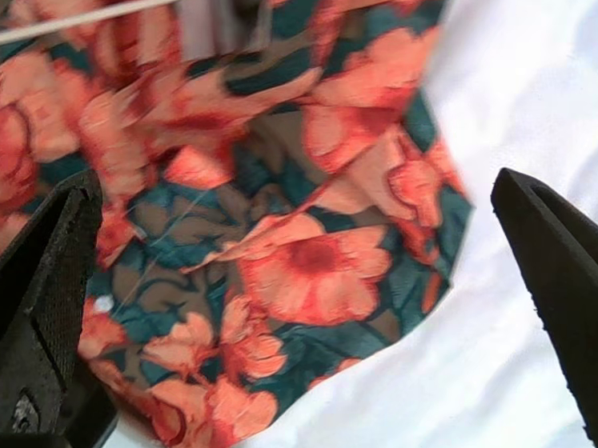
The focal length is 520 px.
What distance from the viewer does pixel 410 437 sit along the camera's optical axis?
1.289 feet

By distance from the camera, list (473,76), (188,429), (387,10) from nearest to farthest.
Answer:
(387,10) → (473,76) → (188,429)

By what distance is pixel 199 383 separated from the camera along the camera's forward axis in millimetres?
395

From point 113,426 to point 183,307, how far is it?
126mm

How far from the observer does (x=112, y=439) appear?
0.40 meters

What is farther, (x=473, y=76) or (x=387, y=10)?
(x=473, y=76)

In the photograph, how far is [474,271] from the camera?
1.175 feet

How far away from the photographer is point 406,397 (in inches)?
15.17

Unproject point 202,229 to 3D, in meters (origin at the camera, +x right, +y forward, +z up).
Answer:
(-0.061, 0.318, -0.003)

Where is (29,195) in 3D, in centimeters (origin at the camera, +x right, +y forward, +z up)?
(-18.9, 34.2, 2.0)

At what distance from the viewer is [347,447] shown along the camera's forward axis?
402 millimetres

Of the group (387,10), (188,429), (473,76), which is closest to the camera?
(387,10)

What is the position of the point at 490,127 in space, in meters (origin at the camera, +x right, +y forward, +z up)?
(0.121, 0.333, 0.062)

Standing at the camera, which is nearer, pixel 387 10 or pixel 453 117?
pixel 387 10

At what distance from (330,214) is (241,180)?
69mm

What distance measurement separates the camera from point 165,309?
36.6 cm

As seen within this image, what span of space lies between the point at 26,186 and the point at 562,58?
0.36m

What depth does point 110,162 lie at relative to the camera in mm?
333

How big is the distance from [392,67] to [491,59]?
93 mm

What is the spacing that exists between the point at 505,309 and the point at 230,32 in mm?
260

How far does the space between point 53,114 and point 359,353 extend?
0.873 ft

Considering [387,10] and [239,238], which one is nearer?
[387,10]

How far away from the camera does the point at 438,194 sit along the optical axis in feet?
1.06
